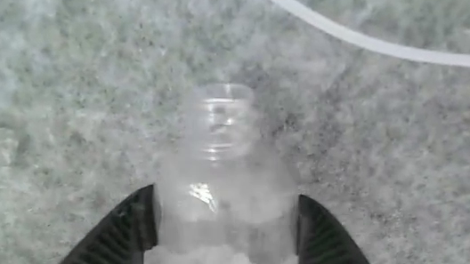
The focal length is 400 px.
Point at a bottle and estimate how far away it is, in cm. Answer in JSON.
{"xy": [227, 195], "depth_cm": 12.5}
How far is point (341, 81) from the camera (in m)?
0.128
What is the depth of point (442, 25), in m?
0.124
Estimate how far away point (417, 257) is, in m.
0.152
